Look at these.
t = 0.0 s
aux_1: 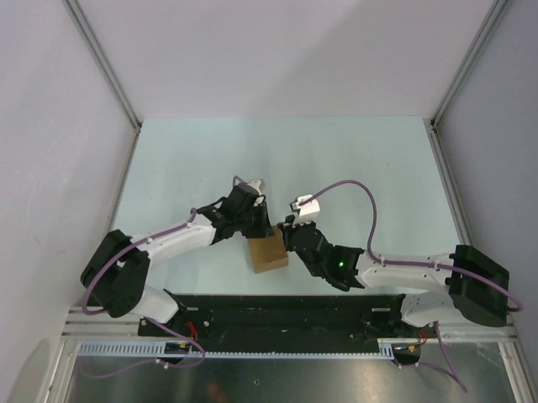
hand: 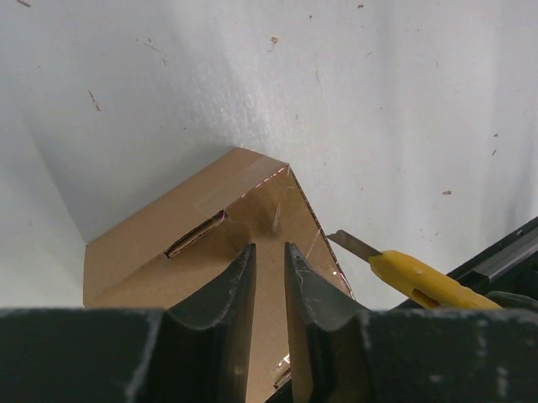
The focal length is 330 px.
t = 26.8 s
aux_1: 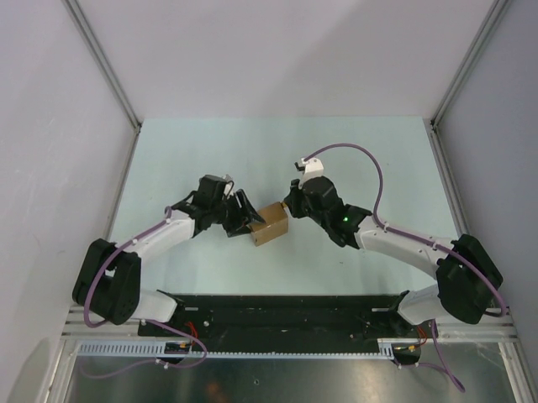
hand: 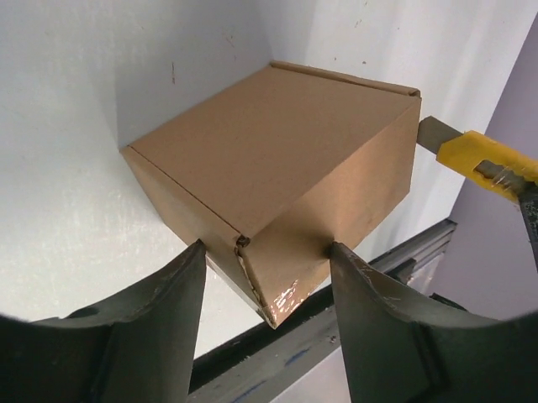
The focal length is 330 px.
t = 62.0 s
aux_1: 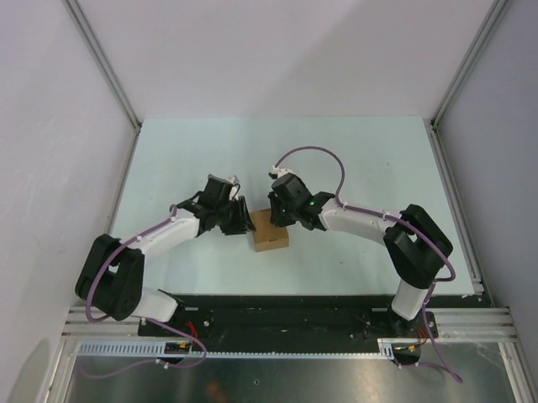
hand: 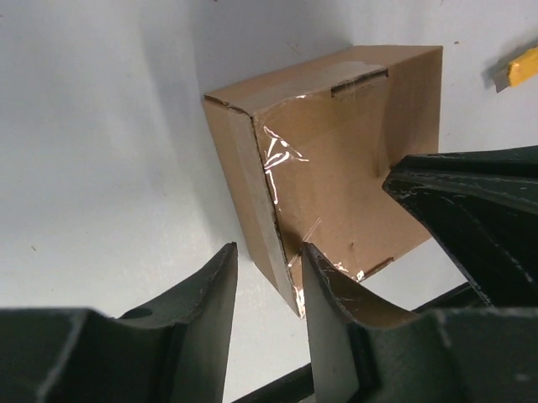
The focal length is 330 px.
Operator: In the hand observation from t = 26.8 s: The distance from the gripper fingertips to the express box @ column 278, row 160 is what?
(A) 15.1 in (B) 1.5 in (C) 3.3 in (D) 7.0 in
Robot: B
